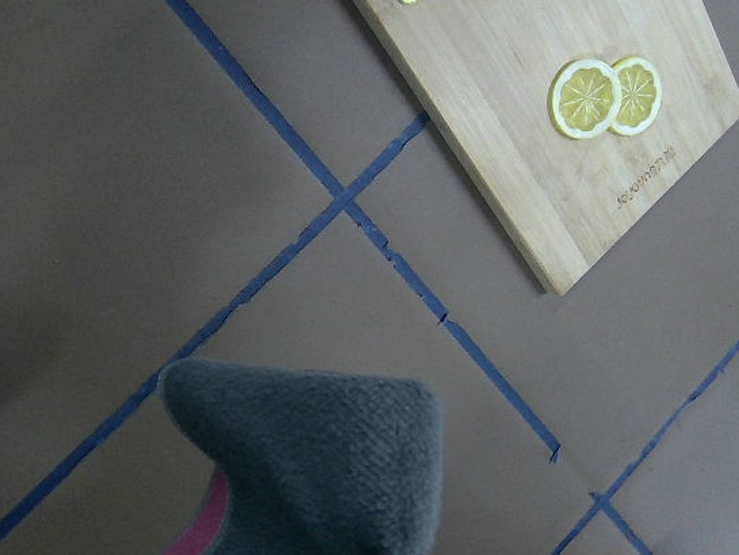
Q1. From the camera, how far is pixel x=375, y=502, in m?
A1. Roughly 0.141 m from the viewpoint.

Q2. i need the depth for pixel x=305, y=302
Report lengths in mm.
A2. Somewhere near 442 mm.

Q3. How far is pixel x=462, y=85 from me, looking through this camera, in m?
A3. It's about 0.438 m away.

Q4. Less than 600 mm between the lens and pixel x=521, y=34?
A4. Yes.

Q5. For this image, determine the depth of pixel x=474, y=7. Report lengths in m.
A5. The depth is 0.428 m.

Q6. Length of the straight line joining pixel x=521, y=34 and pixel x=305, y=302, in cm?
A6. Around 24.4 cm, point to point.

